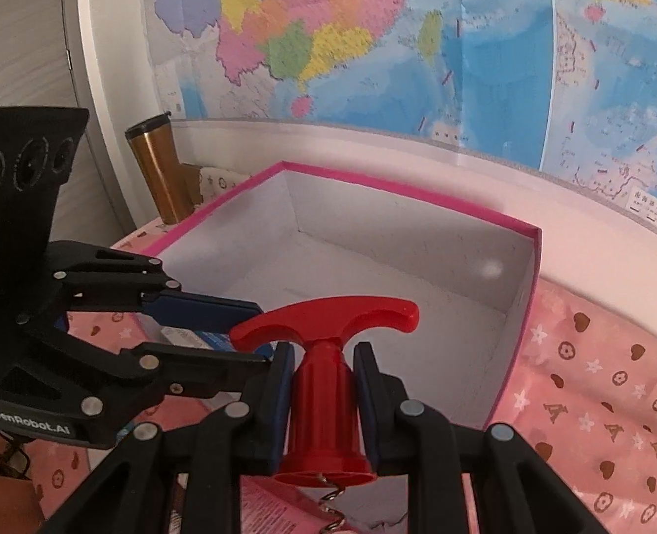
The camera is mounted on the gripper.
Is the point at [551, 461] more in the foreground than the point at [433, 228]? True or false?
True

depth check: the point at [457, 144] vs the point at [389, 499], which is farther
The point at [457, 144]

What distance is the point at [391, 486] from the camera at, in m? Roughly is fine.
0.17 metres

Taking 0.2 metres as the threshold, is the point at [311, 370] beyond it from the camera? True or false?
False

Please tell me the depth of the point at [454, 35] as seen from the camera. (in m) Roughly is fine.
0.18 metres

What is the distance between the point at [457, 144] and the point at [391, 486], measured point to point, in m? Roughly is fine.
0.28 metres

